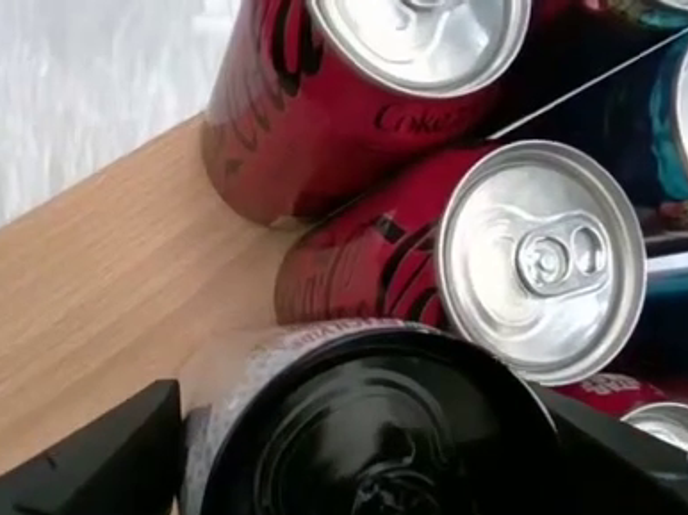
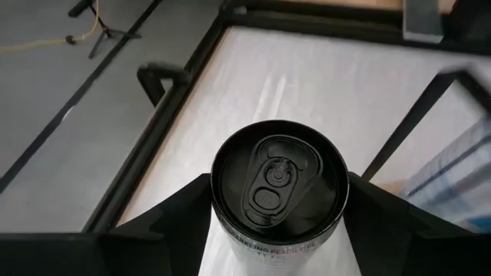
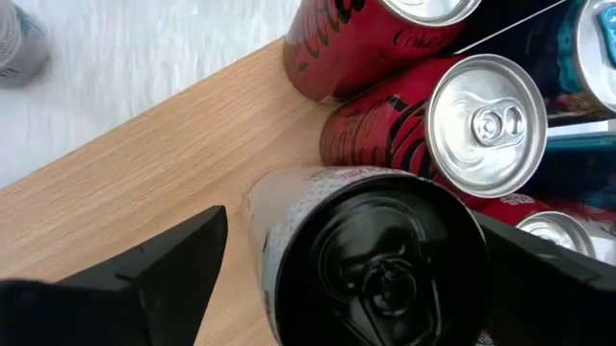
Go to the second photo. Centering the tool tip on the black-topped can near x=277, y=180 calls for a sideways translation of 0.002 m to the right.
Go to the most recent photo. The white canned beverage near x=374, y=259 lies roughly 0.034 m from the fingertips.
